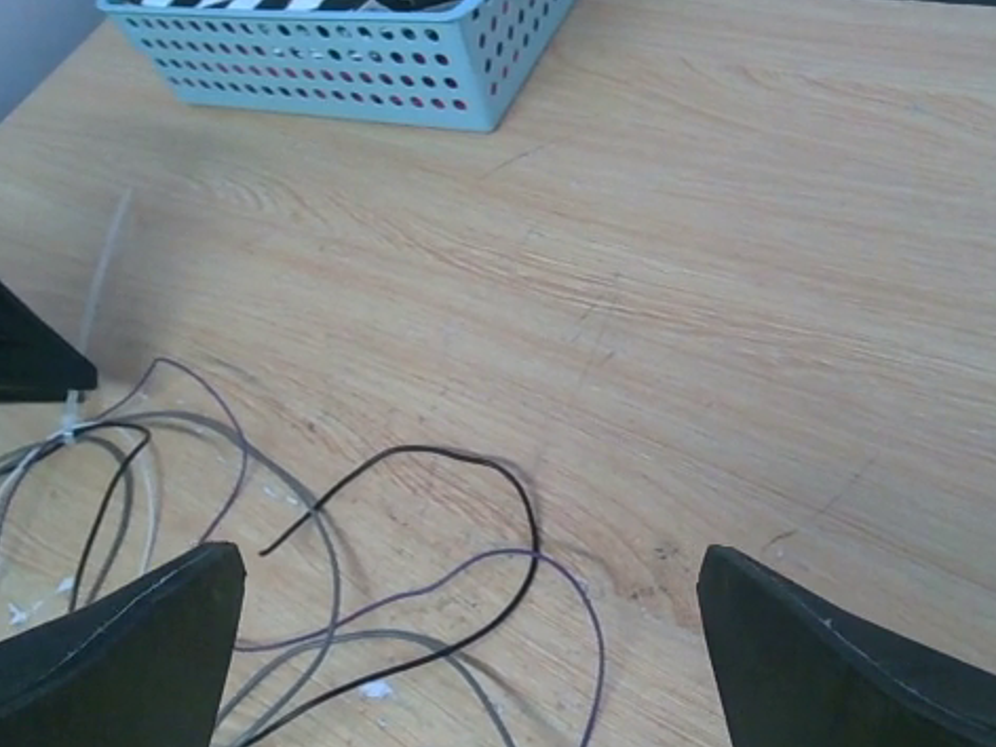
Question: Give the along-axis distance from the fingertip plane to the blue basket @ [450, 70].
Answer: Close to 37.4 cm.

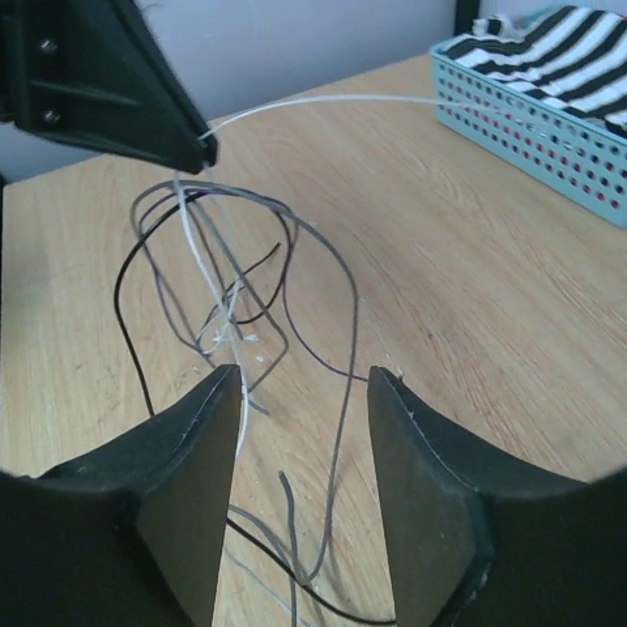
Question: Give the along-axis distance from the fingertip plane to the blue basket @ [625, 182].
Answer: Close to 27.7 cm.

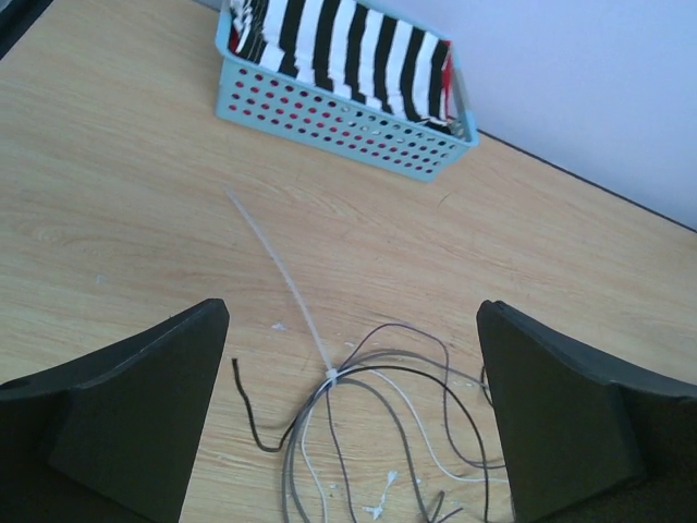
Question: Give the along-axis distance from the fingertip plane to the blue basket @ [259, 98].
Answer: Close to 30.6 cm.

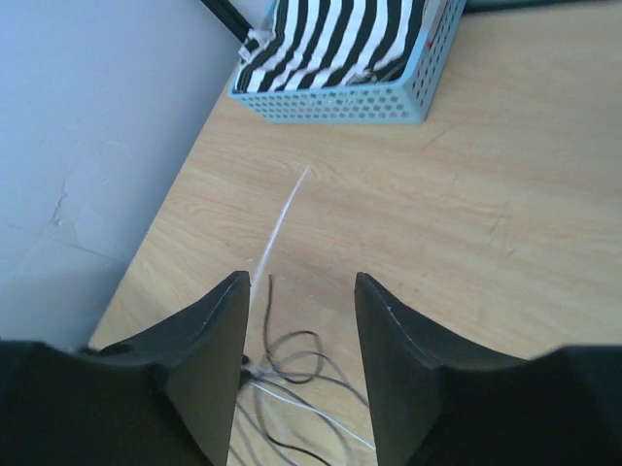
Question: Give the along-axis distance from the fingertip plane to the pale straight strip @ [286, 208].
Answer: Close to 28.3 cm.

